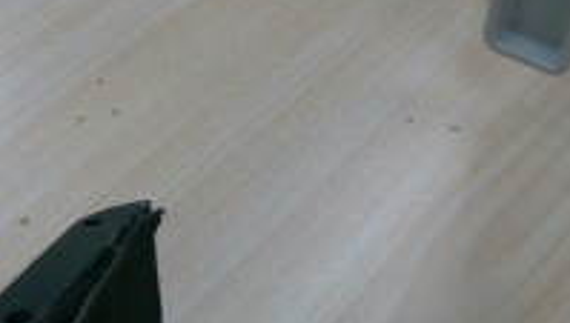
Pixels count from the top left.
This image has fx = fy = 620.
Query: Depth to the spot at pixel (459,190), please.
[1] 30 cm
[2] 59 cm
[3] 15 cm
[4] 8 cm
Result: [3] 15 cm
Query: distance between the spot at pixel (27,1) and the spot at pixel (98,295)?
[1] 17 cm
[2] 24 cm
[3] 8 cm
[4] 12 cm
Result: [1] 17 cm
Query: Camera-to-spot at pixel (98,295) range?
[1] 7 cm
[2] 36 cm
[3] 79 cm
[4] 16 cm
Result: [1] 7 cm
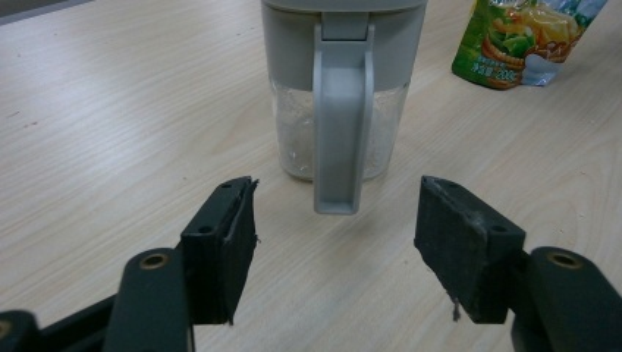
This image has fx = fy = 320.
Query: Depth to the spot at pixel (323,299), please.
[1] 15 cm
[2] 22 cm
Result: [1] 15 cm
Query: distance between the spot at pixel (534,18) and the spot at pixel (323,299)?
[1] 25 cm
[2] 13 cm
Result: [1] 25 cm
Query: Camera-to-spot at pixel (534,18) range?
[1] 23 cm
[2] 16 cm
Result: [1] 23 cm
